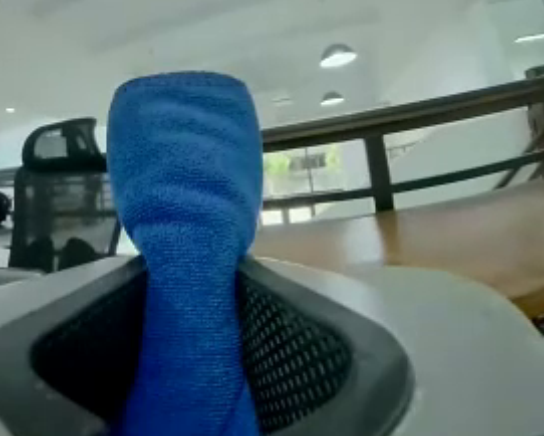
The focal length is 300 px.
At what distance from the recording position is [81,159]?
2.833ft

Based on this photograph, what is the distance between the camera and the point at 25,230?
855 millimetres

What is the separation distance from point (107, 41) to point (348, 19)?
14.180 ft

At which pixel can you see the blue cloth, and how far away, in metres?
[181,300], 0.098 metres

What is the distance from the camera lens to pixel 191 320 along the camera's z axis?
10.0 cm

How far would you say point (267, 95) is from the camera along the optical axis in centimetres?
661.2

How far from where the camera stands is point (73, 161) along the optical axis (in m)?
0.865

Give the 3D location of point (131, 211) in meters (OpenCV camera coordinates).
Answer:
(-0.047, 0.000, 0.098)

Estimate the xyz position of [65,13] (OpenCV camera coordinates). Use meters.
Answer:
(-2.871, -2.746, 2.901)

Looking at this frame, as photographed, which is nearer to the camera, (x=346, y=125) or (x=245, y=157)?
(x=245, y=157)

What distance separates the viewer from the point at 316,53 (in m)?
5.512

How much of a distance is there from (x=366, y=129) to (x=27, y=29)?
4910 millimetres

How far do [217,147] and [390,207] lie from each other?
2.939 feet

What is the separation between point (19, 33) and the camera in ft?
9.382

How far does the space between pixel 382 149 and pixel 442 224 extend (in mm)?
334

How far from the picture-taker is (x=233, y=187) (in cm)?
10.5

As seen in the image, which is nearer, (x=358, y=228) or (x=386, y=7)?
(x=358, y=228)

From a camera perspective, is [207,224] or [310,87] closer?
[207,224]
